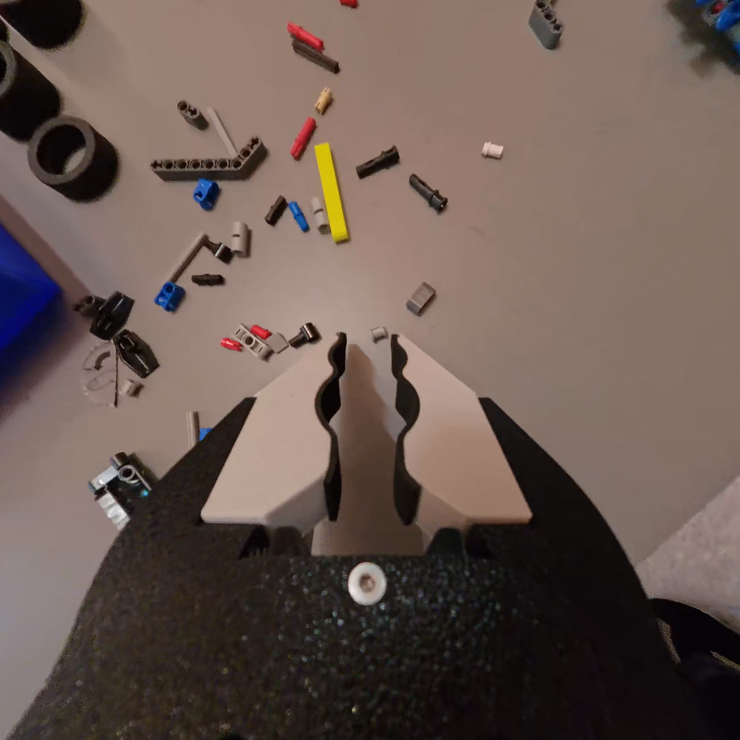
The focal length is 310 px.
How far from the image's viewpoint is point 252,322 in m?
0.17

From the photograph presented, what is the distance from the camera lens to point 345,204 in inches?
6.81

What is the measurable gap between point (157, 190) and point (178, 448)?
0.15 meters

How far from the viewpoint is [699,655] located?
0.459ft

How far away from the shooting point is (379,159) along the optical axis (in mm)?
167

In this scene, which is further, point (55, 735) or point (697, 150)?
point (697, 150)

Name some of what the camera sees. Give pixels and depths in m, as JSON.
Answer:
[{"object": "grey block", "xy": [420, 298], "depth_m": 0.158}, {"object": "small grey bush", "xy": [377, 333], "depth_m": 0.160}, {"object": "yellow beam", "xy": [331, 192], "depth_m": 0.166}, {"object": "dark angled beam", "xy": [208, 162], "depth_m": 0.175}]

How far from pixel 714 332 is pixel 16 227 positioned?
0.39 m

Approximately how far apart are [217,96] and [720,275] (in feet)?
0.95

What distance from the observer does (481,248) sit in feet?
0.54

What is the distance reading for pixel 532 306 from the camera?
15.9 cm

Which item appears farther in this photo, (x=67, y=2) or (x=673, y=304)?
(x=67, y=2)

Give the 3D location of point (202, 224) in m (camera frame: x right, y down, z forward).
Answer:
(-0.097, -0.084, 0.180)

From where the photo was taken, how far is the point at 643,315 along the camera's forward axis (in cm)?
15.4

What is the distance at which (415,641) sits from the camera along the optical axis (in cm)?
4.4

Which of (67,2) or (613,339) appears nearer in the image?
(613,339)

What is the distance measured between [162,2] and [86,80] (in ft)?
0.22

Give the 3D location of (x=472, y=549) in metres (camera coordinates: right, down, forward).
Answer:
(0.021, 0.037, 0.064)
